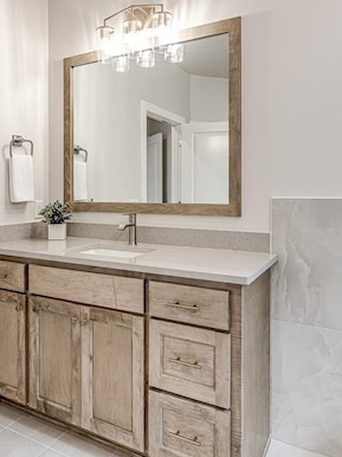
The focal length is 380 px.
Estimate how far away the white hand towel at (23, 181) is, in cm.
233.2
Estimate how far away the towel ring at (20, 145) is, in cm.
237.5
